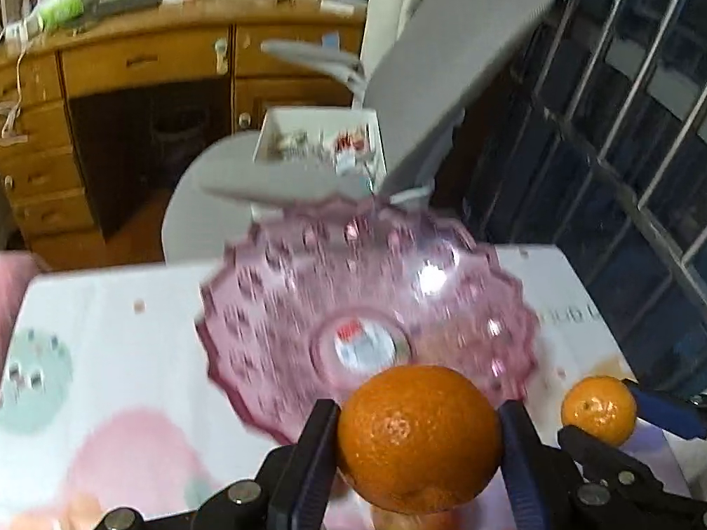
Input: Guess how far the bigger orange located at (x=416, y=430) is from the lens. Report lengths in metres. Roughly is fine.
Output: Approximately 0.10 m.
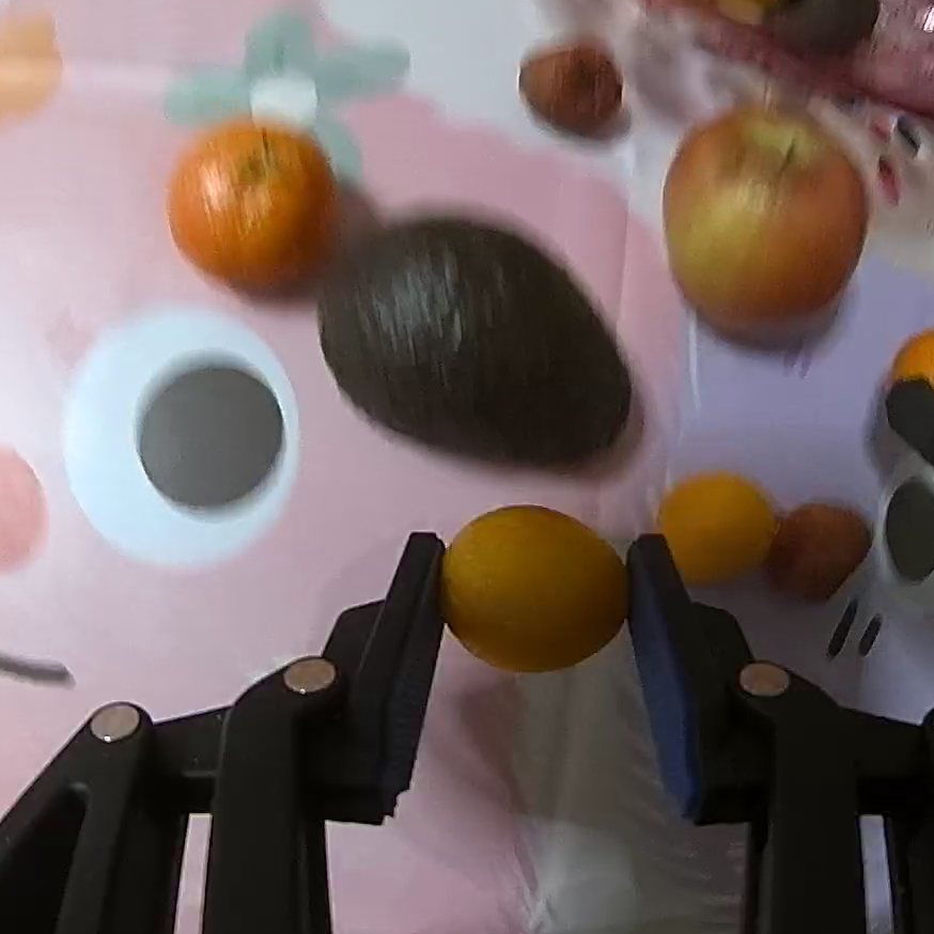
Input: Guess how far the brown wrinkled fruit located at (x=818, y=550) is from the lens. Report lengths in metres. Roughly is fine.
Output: Approximately 0.18 m.
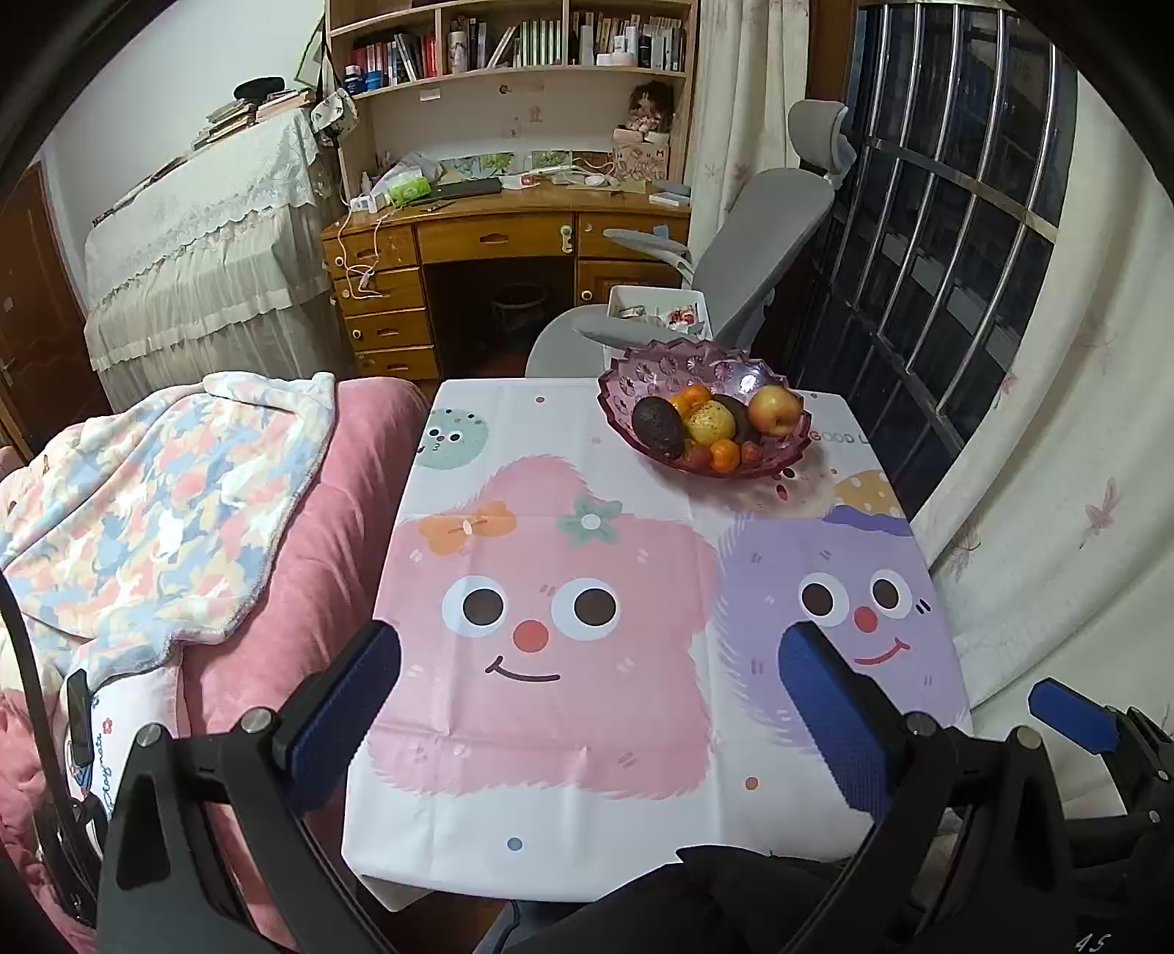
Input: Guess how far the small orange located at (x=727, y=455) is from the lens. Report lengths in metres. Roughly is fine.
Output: Approximately 0.49 m.
